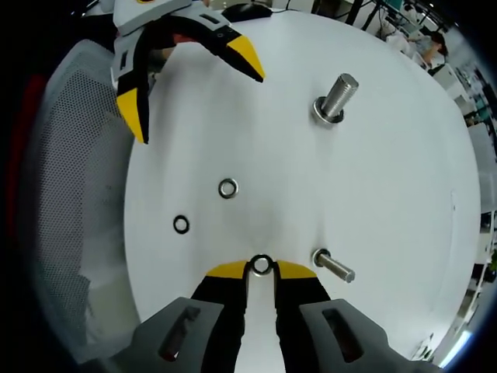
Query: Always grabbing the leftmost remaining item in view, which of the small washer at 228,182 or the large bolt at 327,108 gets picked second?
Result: the large bolt
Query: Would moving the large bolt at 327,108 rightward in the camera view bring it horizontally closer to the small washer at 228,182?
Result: no
